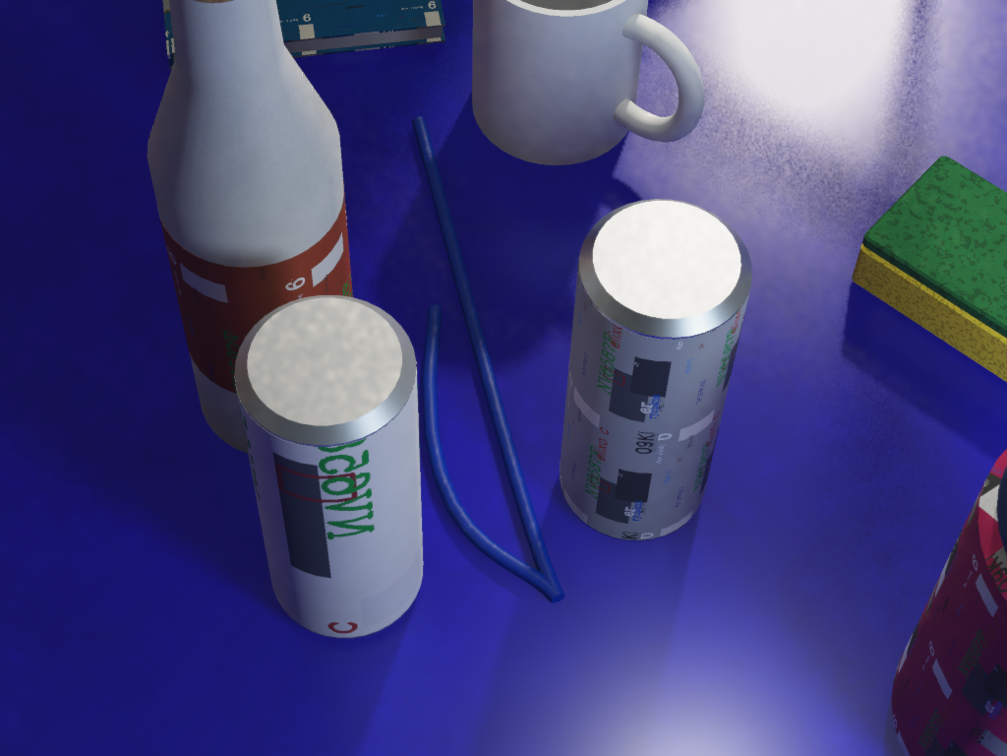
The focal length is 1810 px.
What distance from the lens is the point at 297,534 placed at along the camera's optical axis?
564 millimetres

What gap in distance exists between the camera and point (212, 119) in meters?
0.53

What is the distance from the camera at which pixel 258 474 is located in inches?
21.73

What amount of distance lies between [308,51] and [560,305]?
0.17 meters

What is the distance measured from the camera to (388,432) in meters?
0.53

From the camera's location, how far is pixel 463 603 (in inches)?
24.93

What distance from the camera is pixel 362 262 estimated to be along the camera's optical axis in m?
0.71

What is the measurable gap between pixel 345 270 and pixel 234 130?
0.09 metres

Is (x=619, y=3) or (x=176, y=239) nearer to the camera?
(x=176, y=239)

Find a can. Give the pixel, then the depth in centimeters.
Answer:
[334, 461], 52.3 centimeters

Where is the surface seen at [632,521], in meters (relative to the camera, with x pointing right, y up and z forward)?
(0.045, -0.050, 0.632)

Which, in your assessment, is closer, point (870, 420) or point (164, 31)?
point (870, 420)

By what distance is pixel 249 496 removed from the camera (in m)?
0.66

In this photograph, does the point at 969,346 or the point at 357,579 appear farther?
the point at 969,346

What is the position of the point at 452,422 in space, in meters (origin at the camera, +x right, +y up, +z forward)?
(-0.019, -0.017, 0.675)

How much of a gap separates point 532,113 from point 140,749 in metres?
0.29

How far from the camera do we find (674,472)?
0.61 m

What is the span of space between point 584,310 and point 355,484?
0.09 metres
